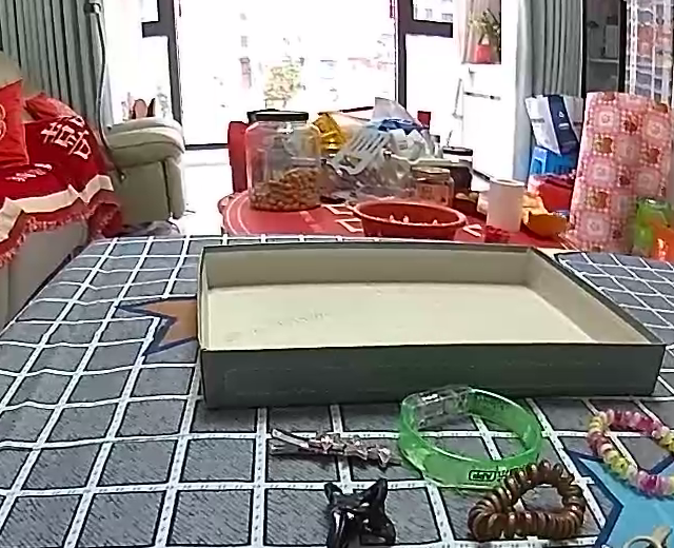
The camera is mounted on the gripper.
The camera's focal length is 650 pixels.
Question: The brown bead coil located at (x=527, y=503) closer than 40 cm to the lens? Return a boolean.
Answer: true

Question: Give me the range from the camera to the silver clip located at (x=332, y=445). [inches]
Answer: 12.0 in

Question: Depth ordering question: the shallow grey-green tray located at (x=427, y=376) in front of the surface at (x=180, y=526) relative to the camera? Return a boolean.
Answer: false

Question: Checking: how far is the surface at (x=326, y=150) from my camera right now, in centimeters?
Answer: 173.1 cm

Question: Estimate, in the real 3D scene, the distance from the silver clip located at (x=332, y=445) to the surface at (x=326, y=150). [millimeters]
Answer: 1485 mm

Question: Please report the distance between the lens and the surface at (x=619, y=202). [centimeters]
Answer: 267.4 cm

